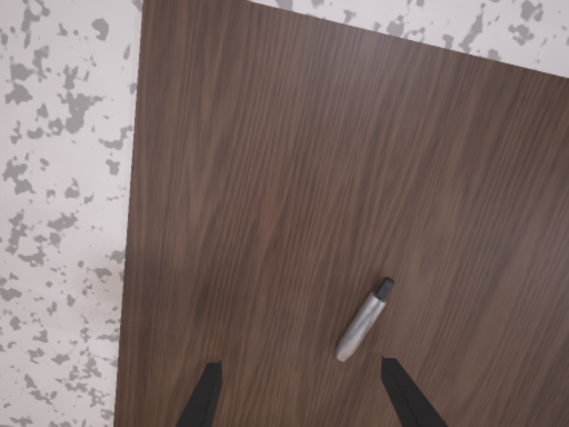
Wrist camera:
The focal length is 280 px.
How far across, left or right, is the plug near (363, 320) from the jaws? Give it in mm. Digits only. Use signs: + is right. +31
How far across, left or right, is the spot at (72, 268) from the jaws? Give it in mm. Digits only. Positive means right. -116
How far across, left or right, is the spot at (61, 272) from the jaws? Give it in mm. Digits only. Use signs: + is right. -122
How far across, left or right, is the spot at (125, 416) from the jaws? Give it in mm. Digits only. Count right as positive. -102
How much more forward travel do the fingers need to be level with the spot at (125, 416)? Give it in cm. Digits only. 1.2
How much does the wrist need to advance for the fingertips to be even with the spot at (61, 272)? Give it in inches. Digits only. 0.4
